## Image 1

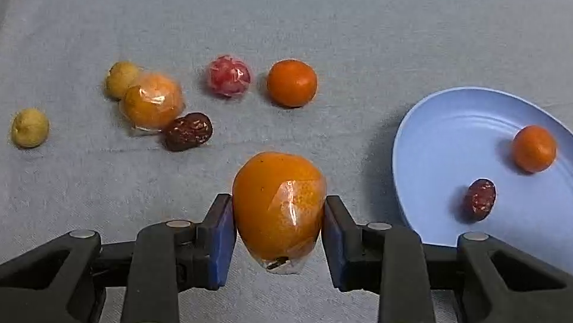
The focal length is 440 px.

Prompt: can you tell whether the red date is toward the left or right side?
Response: right

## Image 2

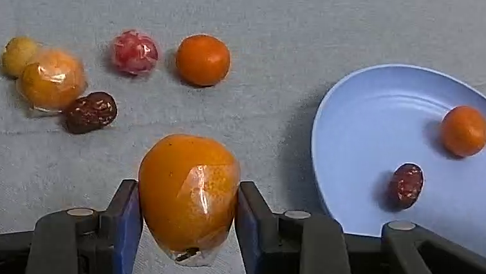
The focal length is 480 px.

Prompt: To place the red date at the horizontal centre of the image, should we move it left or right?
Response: left

